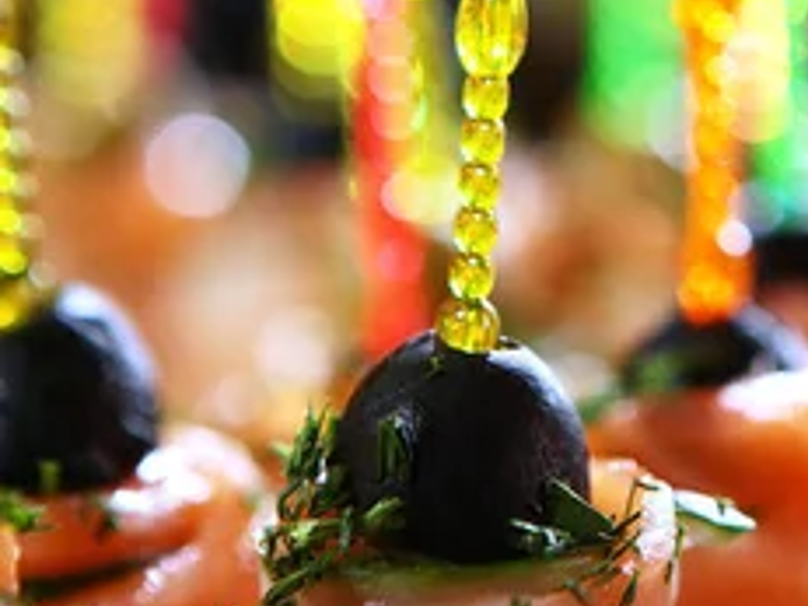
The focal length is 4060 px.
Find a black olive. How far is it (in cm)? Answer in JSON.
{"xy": [459, 446], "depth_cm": 25.4}
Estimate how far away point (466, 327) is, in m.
0.257
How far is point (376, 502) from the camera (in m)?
0.257
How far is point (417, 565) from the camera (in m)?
0.256
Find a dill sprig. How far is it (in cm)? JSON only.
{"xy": [320, 520], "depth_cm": 25.9}
